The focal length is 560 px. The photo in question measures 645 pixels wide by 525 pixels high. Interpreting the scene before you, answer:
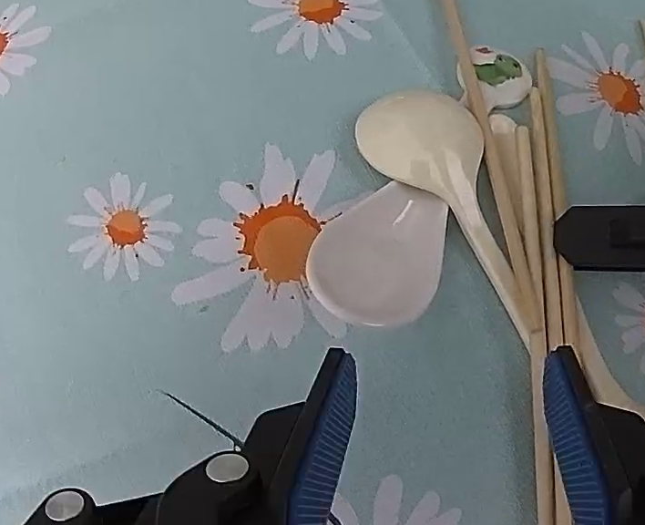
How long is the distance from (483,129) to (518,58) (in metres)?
0.050

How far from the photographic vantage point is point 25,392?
0.156 meters

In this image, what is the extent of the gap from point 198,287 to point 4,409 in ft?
0.252

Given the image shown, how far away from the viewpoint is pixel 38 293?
0.549 feet

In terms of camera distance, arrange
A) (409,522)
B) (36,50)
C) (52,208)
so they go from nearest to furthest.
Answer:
(409,522) → (52,208) → (36,50)

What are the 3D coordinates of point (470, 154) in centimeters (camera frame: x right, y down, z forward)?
(4.8, -3.6, 17.9)

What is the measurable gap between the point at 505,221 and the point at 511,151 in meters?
0.028

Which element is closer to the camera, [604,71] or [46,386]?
[46,386]

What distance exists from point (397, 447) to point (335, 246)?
60 millimetres

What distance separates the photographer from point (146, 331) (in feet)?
0.543

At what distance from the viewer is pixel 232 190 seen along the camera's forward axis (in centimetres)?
18.4

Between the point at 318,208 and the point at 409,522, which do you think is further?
the point at 318,208

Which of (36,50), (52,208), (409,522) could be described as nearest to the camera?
(409,522)

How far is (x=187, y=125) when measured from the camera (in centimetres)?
19.2

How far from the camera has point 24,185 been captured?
0.180 metres

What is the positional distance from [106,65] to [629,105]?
218 millimetres

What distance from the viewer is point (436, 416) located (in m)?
0.160

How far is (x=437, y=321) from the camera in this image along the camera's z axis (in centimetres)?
17.0

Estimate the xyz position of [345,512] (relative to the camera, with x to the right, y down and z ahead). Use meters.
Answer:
(0.004, 0.071, 0.149)

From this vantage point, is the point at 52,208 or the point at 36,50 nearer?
the point at 52,208

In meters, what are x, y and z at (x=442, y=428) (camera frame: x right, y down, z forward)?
(0.034, 0.049, 0.158)

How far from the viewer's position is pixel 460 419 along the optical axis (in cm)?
15.9

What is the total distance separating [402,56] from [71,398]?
0.170 metres
